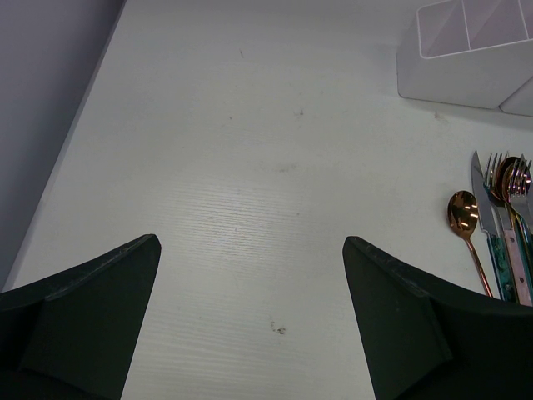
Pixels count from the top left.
If the gold spoon at (463, 214) were pushed to the left in the image, would it end up nearer the photo's centre?
yes
Viewed in portrait after a clockwise quarter-turn, does the knife at (496, 245) lie toward the bottom or top?
bottom
